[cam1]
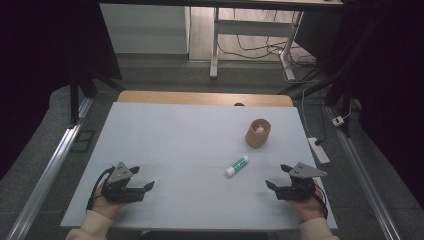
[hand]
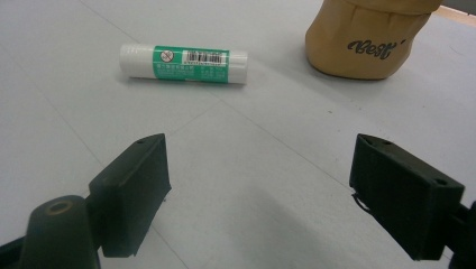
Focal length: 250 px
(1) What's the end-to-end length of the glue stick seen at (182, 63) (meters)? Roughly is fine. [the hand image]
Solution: 0.10 metres
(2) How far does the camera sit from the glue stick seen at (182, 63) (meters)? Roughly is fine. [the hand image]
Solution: 0.18 metres
